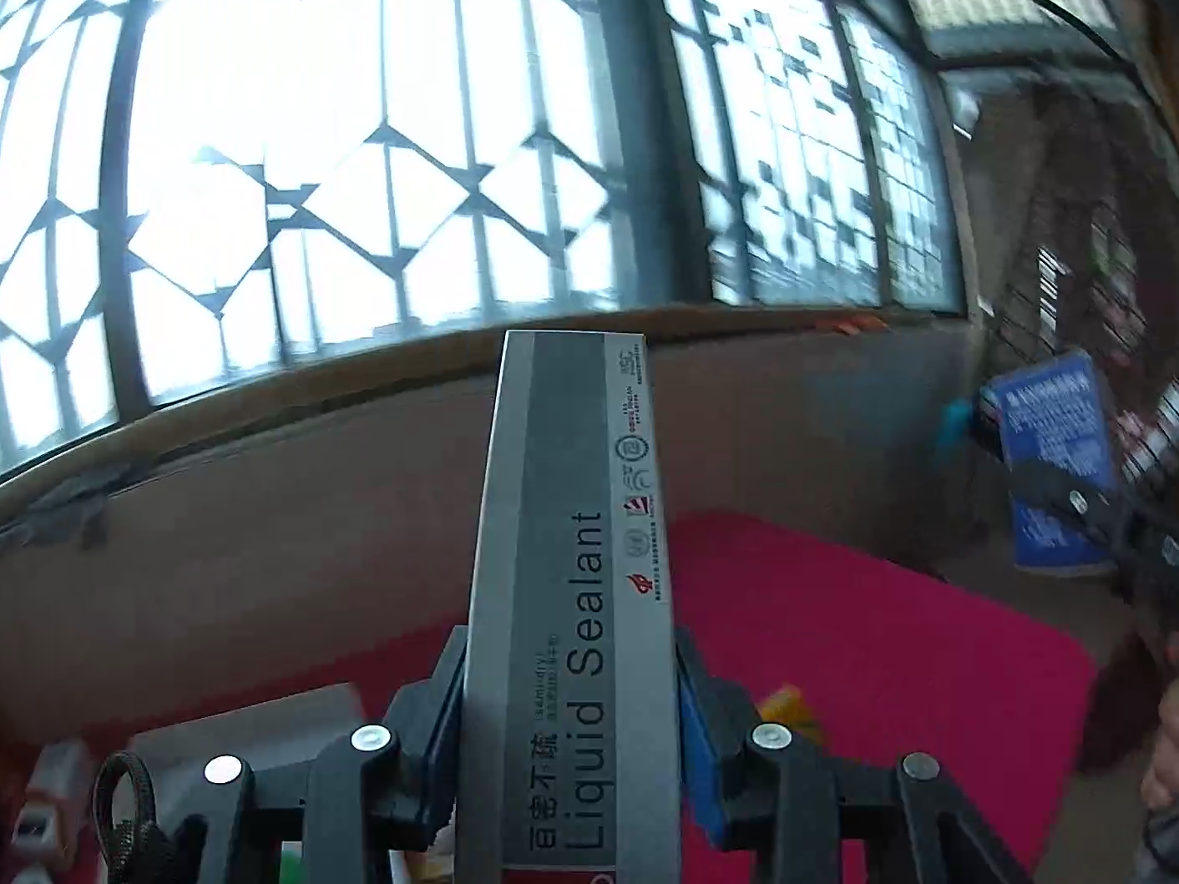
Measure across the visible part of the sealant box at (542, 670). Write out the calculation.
Actual size ≈ 4.1 cm
Edge pixels: (465, 671), (674, 670)
Apparent size = √((674 − 465)² + (671 − 670)²) = 209 px
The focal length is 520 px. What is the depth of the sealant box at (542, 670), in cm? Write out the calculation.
Depth = focal length × actual size ÷ apparent size = 520 × 4.1 ÷ 209 = 10.2 cm
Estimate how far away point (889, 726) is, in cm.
32.2
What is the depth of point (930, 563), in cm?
134.7
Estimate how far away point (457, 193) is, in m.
0.687
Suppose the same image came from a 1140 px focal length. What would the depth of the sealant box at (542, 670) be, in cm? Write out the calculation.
Depth = focal length × actual size ÷ apparent size = 1140 × 4.1 ÷ 209 = 22.4 cm
